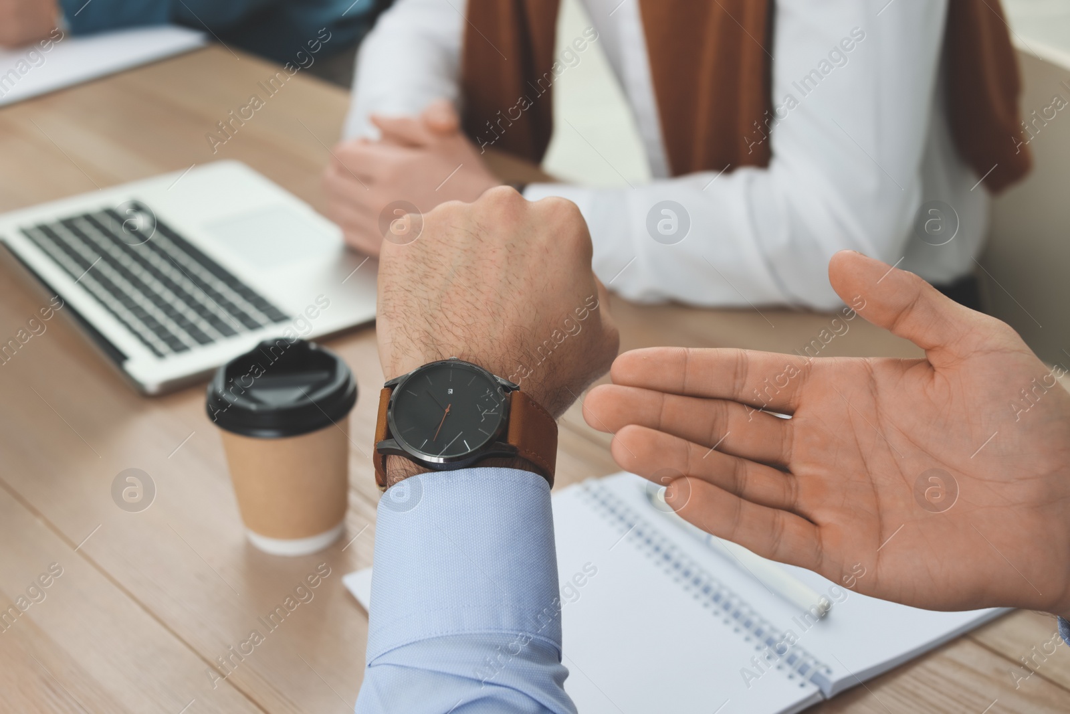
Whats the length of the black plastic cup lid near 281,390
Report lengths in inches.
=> Approximately 3.0in
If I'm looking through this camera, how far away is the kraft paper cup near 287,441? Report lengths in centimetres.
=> Approximately 70.3cm
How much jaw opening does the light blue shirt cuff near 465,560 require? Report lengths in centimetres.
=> Approximately 8.6cm
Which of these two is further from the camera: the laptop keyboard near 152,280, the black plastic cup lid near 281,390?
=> The laptop keyboard
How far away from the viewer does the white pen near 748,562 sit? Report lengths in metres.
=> Approximately 0.722m
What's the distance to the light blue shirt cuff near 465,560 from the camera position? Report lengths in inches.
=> Approximately 24.7in
